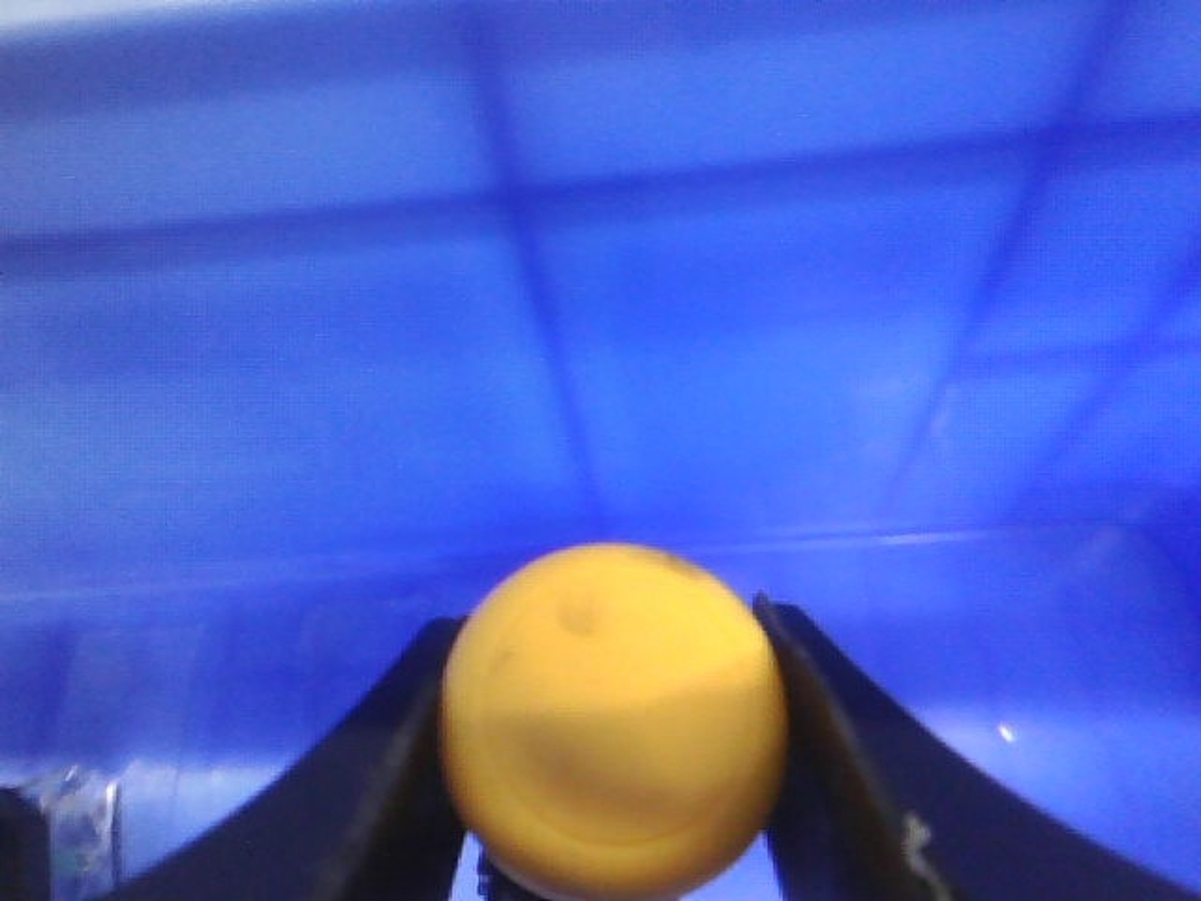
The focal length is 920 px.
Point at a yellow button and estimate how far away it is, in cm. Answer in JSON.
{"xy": [614, 721], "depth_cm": 9.6}
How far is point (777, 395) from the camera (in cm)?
16.1
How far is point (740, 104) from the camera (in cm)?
10.7
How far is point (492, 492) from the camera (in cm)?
18.9
